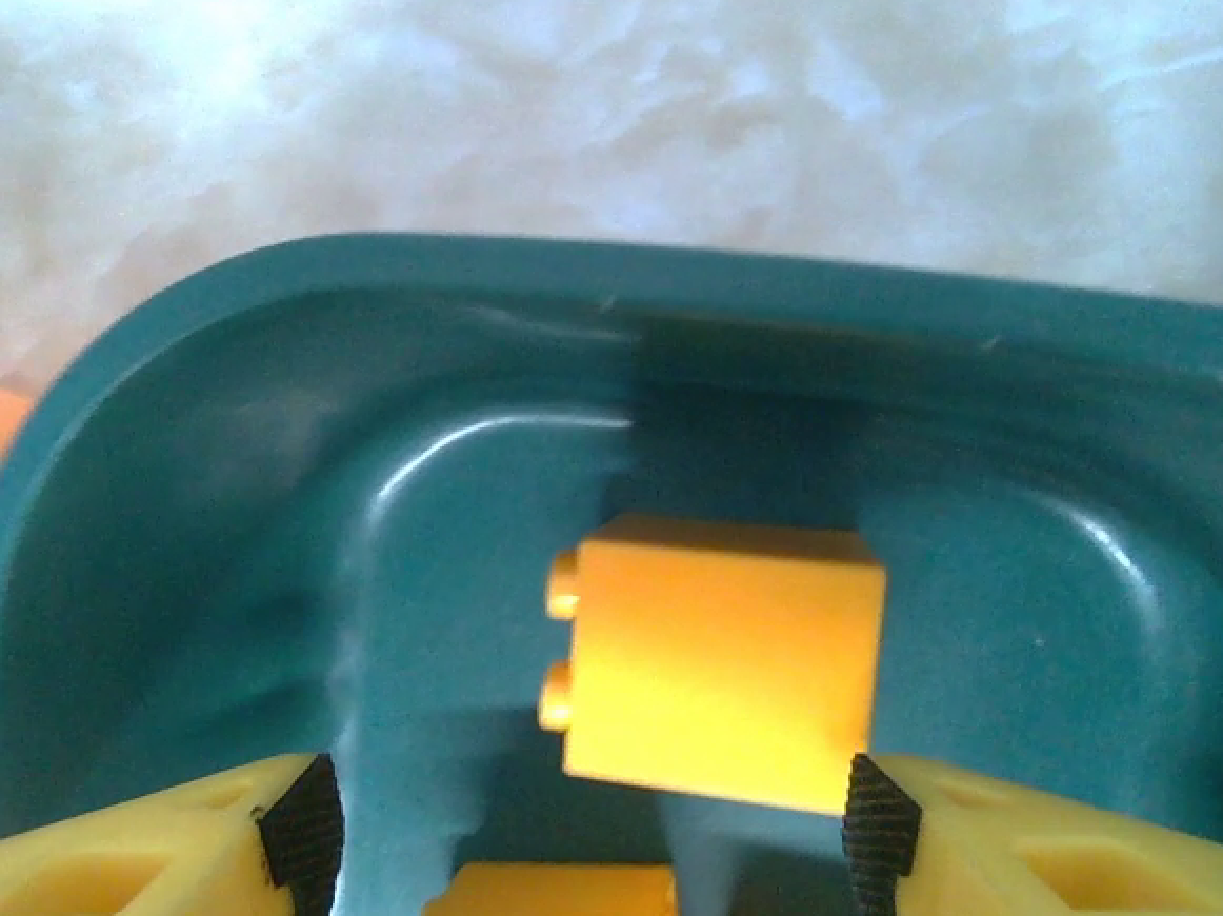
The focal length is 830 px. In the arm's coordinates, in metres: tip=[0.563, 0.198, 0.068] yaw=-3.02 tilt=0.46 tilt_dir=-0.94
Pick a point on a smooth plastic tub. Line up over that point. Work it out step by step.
Smooth plastic tub: at (278, 521)
Spot straight below the gripper: (621, 747)
Error right in the image ≈ -0.053 m
Error up in the image ≈ 0.028 m
Image right, in the arm's axes = (cos(yaw), sin(yaw)) = (cos(-3.02), sin(-3.02)) = (-0.993, -0.121)
Image up, in the arm's axes = (-sin(yaw), cos(yaw)) = (0.121, -0.993)
Move = error right · image right + error up · image up = -0.053 · (-0.993, -0.121) + 0.028 · (0.121, -0.993) = (0.056, -0.021) m
New position = tip + move = (0.563, 0.198) + (0.056, -0.021) = (0.619, 0.177) m
Distance to move = √(0.056² + (-0.021)²) = 0.060 m
Lined up before the move (within 0.02 m)? 0.060 ≥ 0.02, so no
